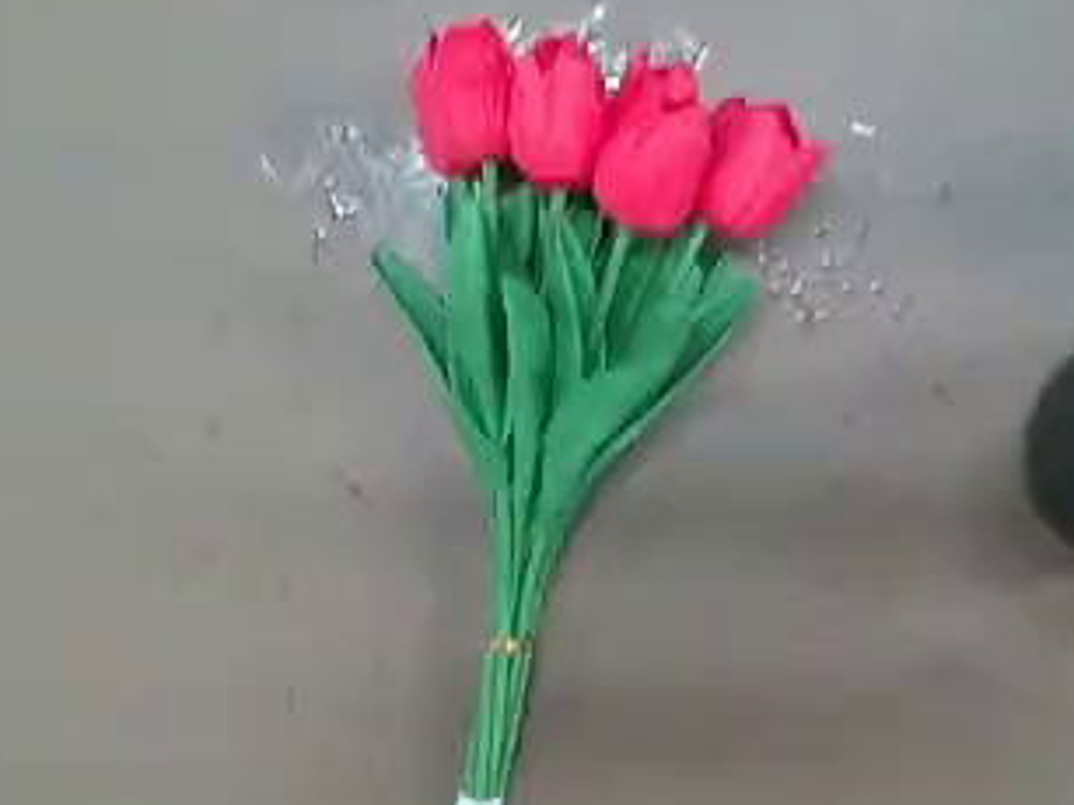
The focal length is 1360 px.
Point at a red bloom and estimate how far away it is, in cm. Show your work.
Location: (460, 82)
Edges: (449, 26), (479, 162)
Apparent size = √((479 - 449)² + (162 - 26)²) = 139 px
True size ≈ 4.9 cm
Distance from the camera = focal length × true size / apparent size = 1360 × 4.9 / 139 = 47.9 cm
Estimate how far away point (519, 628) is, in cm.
52.7
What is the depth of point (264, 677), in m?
0.56
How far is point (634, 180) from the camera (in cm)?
48.3
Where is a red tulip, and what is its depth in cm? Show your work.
Location: (764, 159)
Edges: (752, 236), (776, 105)
Apparent size = √((776 - 752)² + (236 - 105)²) = 133 px
True size ≈ 4.6 cm
Distance from the camera = focal length × true size / apparent size = 1360 × 4.6 / 133 = 47.0 cm
